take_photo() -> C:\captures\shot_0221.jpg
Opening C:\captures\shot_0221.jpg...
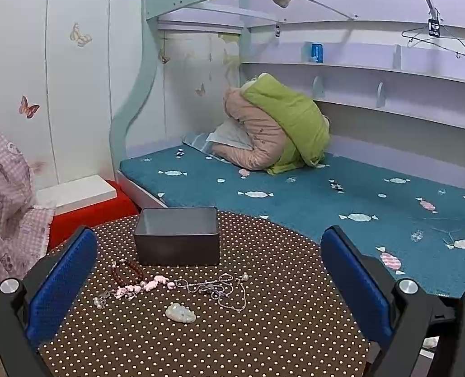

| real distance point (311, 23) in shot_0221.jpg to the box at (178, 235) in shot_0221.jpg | 1832 millimeters |
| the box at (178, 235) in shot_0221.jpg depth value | 444 millimeters |
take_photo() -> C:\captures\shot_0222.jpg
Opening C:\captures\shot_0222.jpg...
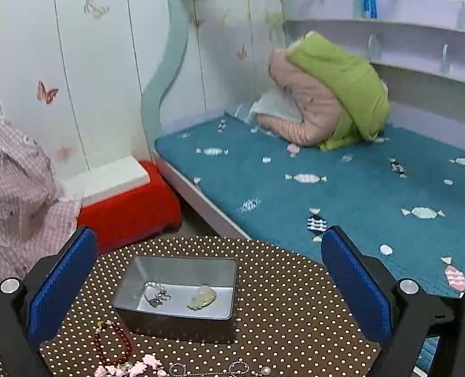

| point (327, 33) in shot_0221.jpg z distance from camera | 1605 millimeters |
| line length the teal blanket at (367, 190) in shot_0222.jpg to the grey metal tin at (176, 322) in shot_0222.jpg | 931 millimeters |
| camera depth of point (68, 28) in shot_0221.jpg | 1177 millimeters |
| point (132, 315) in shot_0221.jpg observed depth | 361 millimeters |
